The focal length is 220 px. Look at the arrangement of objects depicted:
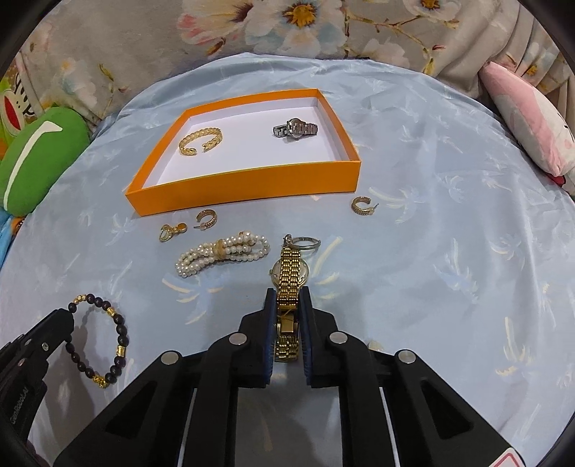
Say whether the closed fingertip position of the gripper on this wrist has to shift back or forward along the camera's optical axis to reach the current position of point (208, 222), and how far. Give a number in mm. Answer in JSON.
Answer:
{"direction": "forward", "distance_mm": 36}

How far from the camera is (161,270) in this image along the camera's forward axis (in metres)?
0.145

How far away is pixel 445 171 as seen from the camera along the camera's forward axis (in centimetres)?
19.5

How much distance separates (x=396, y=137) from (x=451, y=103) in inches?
10.54

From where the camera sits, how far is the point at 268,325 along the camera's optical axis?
89 millimetres

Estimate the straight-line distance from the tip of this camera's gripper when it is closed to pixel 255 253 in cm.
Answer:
4.1

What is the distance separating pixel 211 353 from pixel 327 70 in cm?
45.5

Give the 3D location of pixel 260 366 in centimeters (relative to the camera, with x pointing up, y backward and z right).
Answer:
(-4.3, -6.7, -1.0)

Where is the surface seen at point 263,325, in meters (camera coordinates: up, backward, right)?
(-0.035, -0.089, -0.011)

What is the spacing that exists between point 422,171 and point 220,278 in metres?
0.212

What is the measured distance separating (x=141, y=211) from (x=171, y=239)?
55 millimetres

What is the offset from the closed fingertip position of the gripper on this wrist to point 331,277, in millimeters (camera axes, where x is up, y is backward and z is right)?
(15, -5, 25)

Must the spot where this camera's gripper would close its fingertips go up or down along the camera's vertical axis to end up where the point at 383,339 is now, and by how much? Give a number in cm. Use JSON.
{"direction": "down", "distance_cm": 1.8}

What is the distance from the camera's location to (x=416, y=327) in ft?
0.358

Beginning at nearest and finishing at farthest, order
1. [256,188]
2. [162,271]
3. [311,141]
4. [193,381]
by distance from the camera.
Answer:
1. [193,381]
2. [162,271]
3. [256,188]
4. [311,141]

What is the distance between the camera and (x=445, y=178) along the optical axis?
0.187 m

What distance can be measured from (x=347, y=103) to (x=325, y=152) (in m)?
0.151

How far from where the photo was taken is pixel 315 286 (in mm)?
132

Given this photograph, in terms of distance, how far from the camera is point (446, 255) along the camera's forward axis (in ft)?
0.442

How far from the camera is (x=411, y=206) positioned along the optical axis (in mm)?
164

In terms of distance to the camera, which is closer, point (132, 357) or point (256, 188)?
point (132, 357)

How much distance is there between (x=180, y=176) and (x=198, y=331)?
16.9cm

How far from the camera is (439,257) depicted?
0.135 metres

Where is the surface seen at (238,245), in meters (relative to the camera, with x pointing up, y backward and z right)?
(-0.002, -0.141, -0.033)

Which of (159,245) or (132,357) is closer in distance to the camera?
(132,357)

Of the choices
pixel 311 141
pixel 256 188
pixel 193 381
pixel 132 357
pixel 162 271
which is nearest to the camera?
pixel 193 381

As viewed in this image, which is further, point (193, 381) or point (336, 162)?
point (336, 162)
